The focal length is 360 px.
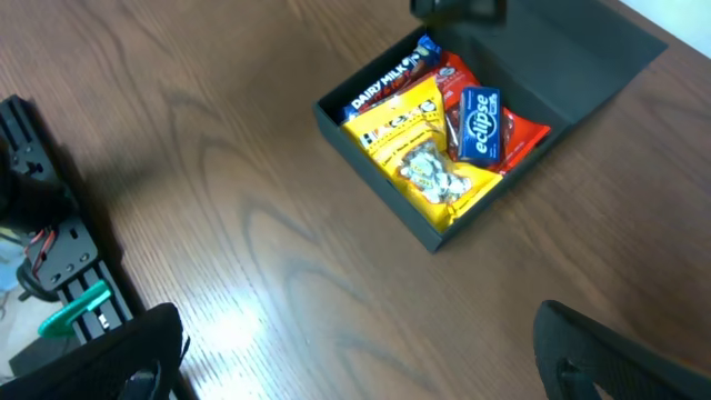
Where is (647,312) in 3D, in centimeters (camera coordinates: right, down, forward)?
(30.4, 11.8, 36.8)

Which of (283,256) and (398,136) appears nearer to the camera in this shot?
(398,136)

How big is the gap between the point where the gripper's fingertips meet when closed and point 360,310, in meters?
0.310

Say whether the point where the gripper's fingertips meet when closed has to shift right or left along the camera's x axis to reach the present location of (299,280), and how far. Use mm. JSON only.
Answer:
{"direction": "left", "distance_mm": 60}

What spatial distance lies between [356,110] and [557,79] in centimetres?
23.2

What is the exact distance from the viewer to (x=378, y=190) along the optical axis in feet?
1.371

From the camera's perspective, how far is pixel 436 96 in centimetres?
38.6

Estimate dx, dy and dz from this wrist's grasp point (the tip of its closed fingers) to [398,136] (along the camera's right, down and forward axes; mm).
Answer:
(48, -99, 278)

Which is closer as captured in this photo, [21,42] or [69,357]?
[69,357]

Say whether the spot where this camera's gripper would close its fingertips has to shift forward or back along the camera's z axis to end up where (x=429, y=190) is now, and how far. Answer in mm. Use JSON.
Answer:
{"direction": "forward", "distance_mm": 272}

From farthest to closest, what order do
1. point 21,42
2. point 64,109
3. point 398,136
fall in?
point 21,42
point 64,109
point 398,136

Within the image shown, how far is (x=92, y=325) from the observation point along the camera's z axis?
394 millimetres

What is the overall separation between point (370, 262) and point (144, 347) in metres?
0.337

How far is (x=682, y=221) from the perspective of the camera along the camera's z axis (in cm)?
39.5

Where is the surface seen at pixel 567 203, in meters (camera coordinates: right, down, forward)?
(0.247, 0.007, 0.412)

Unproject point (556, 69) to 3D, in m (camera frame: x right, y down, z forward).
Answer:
(0.244, -0.154, 0.427)

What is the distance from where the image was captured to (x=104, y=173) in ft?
1.561

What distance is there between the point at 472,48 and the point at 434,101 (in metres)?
0.084

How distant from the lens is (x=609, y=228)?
399mm

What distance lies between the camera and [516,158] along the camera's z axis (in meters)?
0.385

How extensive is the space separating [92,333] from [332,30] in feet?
1.596

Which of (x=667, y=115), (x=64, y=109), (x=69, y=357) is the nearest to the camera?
(x=69, y=357)

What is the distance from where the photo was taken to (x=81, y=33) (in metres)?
0.563

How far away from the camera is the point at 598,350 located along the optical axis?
0.070m

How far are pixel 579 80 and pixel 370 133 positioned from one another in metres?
0.269

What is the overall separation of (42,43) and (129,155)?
0.904ft

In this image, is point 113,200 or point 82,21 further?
point 82,21
